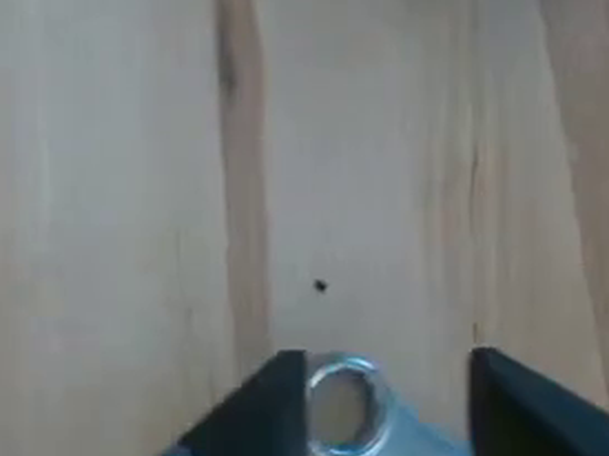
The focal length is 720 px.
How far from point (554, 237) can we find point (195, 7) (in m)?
0.10

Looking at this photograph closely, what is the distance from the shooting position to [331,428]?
0.494 feet

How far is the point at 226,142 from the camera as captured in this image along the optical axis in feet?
0.53

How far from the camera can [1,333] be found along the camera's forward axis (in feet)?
0.47

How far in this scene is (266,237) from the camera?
0.520 ft

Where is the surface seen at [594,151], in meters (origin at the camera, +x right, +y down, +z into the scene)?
(0.075, -0.020, 0.183)

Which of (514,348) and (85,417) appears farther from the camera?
(514,348)

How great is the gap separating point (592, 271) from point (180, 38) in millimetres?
113

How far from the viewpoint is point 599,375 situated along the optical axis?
16.7cm

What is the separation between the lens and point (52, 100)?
15.6cm

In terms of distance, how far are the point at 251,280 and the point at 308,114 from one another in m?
0.04

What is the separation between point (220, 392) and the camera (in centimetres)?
14.8

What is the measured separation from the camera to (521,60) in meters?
0.18

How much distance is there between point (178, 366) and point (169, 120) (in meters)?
0.05

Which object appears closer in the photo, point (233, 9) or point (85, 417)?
point (85, 417)

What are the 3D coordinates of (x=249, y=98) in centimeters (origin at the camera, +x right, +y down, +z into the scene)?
(-1.2, -3.0, 16.6)

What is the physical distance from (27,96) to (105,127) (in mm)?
17

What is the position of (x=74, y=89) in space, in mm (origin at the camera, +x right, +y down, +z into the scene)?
(-50, -30, 157)

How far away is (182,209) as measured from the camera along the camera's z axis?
0.512 feet

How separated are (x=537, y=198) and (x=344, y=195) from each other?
0.05 metres
